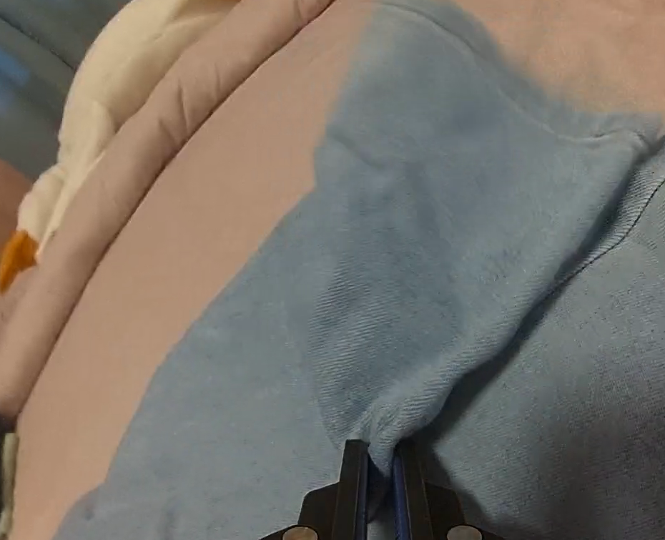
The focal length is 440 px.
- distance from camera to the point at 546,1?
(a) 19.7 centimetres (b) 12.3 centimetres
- a
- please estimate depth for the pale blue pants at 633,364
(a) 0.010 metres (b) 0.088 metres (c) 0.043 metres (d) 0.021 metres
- b
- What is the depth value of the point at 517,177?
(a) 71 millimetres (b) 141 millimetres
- b
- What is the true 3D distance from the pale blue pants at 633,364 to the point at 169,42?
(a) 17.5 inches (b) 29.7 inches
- b
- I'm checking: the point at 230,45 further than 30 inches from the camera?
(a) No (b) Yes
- a
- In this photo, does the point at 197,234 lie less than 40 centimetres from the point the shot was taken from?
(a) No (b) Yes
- b
